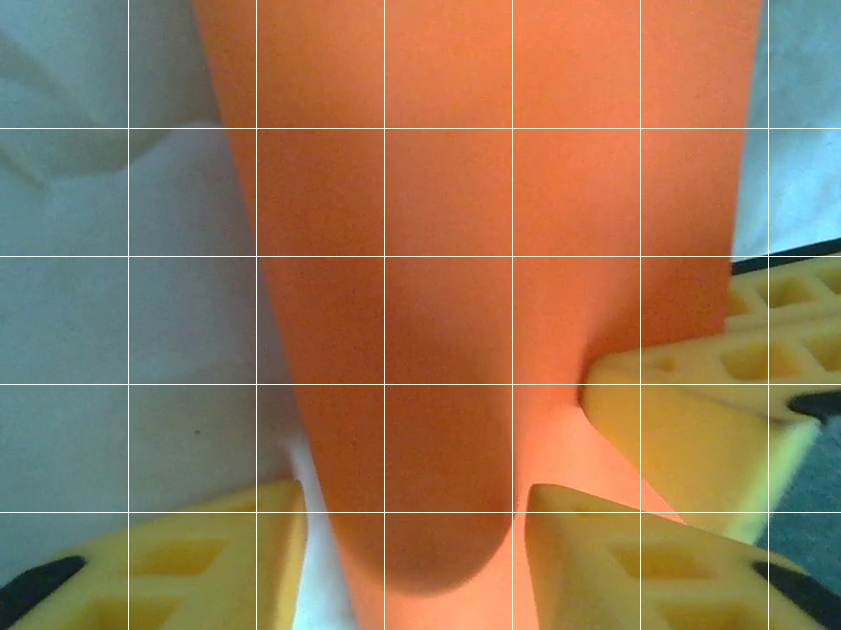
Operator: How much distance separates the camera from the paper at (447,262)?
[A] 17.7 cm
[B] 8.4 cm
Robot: B
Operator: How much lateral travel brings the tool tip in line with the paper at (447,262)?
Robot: right: 0.5 cm
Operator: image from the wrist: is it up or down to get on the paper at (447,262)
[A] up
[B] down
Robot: A
